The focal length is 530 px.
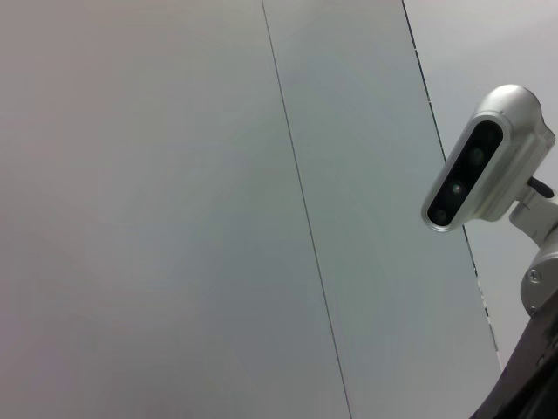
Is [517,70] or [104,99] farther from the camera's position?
[517,70]

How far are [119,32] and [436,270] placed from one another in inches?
21.86

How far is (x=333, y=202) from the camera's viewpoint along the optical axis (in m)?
0.654

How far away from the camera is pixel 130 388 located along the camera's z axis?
40.6 centimetres

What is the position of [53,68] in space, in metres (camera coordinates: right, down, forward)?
(-0.176, -0.115, 0.430)

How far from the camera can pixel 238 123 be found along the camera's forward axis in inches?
22.32

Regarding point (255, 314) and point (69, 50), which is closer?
point (69, 50)

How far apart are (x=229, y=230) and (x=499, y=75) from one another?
56.4 centimetres

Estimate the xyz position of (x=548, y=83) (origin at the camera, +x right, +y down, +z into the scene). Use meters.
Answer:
(0.407, -0.190, 0.793)

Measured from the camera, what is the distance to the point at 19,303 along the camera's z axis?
36.7 cm

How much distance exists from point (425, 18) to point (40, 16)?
0.691m

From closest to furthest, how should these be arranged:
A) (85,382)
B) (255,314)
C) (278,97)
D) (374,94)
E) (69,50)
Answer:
1. (85,382)
2. (69,50)
3. (255,314)
4. (278,97)
5. (374,94)

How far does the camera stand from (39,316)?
373 mm

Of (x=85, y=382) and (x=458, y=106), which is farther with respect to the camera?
(x=458, y=106)

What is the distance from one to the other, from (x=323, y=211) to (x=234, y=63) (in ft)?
0.655

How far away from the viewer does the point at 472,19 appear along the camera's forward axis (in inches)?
34.19

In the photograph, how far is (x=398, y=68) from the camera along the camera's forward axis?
877 millimetres

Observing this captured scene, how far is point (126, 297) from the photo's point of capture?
42.3cm

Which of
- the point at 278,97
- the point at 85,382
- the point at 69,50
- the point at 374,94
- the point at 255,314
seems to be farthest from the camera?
the point at 374,94

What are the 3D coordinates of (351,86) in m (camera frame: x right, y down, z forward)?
(0.111, -0.177, 0.754)

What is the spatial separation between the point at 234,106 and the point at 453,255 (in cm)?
47.2

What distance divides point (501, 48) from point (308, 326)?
0.564m

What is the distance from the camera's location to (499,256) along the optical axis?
87.8 centimetres
